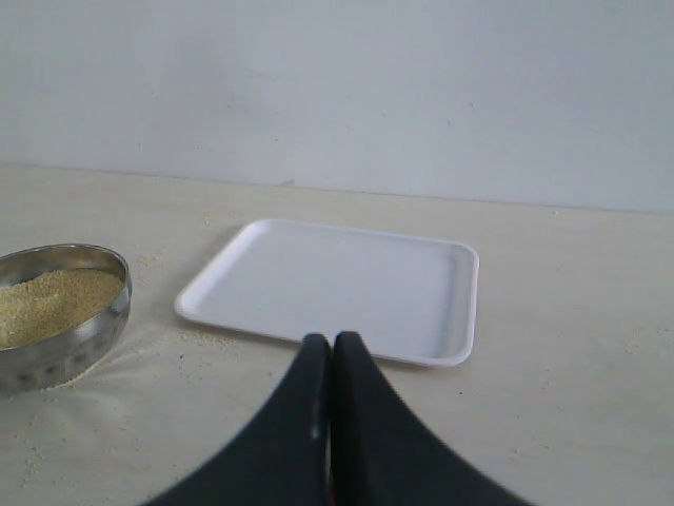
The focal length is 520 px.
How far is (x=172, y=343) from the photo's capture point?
441 mm

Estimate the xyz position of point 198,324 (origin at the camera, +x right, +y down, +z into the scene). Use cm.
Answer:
(-12.1, 8.2, 46.3)

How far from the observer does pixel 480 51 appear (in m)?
0.585

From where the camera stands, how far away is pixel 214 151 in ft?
2.406

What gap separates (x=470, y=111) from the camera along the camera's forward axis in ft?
2.042

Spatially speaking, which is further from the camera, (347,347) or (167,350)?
(167,350)

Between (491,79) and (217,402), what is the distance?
454 millimetres

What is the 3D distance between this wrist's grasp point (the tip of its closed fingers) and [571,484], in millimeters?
278

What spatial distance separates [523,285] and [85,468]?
0.400m

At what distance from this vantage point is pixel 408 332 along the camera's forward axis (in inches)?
17.66

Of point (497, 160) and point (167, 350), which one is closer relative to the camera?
point (167, 350)

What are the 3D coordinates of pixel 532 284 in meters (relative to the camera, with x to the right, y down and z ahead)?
(0.195, 0.052, 0.514)

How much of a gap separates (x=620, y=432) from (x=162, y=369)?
337 millimetres

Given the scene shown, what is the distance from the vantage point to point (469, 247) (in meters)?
0.558

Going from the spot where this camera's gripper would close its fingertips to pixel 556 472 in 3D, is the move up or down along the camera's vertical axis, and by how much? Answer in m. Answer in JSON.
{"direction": "down", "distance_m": 0.120}

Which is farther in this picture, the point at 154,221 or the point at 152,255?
the point at 154,221

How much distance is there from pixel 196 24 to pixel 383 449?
664 millimetres

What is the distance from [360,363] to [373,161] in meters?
0.600

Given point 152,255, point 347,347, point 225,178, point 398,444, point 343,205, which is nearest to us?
point 398,444

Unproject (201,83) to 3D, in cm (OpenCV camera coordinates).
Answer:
(-17.5, -19.4, 68.5)

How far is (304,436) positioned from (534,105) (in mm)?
603

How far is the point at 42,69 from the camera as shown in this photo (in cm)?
72.7

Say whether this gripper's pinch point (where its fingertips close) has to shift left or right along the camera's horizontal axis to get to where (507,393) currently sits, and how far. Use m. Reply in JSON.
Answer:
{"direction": "right", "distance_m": 0.129}

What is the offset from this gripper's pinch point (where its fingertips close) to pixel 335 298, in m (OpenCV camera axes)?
(0.001, 0.032, 0.372)

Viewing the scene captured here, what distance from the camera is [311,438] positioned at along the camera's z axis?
7.5 cm

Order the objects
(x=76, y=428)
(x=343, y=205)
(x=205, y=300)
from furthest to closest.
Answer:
(x=343, y=205), (x=205, y=300), (x=76, y=428)

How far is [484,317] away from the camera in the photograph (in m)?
0.466
